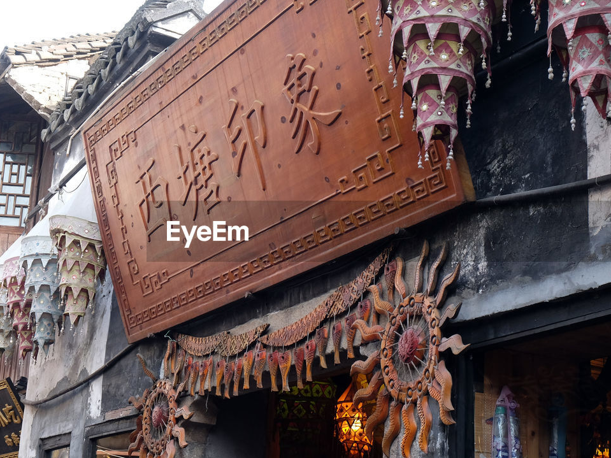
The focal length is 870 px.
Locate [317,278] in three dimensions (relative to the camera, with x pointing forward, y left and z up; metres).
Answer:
(5.31, -0.07, -0.30)

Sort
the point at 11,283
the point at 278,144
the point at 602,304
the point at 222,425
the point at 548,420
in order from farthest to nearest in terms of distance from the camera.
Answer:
the point at 11,283
the point at 222,425
the point at 278,144
the point at 548,420
the point at 602,304

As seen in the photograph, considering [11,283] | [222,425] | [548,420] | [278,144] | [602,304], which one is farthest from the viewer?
[11,283]

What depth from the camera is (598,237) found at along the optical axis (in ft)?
11.9

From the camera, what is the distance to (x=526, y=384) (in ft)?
14.0

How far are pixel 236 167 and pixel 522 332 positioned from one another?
2454mm

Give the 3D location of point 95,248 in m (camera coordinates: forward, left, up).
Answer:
(7.36, 1.79, -0.16)

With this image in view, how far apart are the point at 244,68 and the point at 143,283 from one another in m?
2.17

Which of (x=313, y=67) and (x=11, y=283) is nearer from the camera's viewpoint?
(x=313, y=67)

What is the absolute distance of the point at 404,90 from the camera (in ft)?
13.1

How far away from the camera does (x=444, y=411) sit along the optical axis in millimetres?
4048

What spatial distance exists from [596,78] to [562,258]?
80 centimetres

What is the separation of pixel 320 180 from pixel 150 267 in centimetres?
222

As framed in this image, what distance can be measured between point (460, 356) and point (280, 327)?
5.34ft

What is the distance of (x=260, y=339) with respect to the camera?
18.4 feet

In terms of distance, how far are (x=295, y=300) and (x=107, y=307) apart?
2.98 metres

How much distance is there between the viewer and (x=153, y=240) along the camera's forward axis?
6.71 m

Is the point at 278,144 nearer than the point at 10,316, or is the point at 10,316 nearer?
the point at 278,144

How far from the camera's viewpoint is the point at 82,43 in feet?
37.7

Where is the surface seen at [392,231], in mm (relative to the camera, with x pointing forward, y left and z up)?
(4566, -454, -13)

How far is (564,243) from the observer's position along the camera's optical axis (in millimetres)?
3788

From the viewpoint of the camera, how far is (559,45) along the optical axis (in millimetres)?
3563

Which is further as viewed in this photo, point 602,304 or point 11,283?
point 11,283
